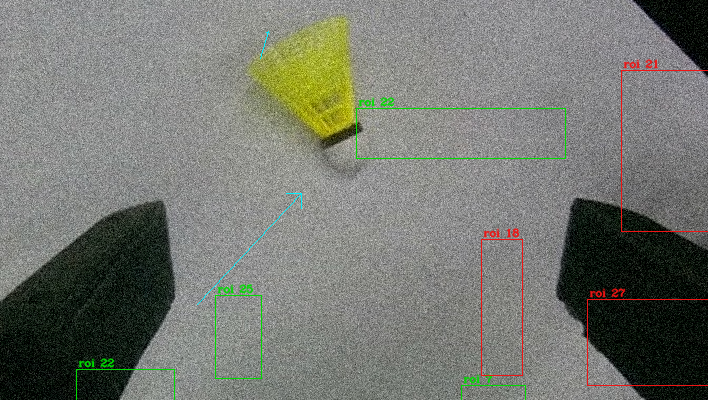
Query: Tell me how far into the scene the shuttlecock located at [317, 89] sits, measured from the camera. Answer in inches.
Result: Its depth is about 9.7 inches.
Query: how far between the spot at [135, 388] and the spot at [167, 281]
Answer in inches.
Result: It comes to 6.0 inches.
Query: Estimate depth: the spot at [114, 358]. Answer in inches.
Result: Around 2.7 inches.
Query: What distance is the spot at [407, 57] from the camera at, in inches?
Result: It's 12.8 inches away.
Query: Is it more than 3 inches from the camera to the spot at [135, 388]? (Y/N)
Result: Y
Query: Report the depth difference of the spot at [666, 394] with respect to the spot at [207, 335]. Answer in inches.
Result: -5.9 inches.
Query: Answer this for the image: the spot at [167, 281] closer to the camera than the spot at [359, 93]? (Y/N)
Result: Y
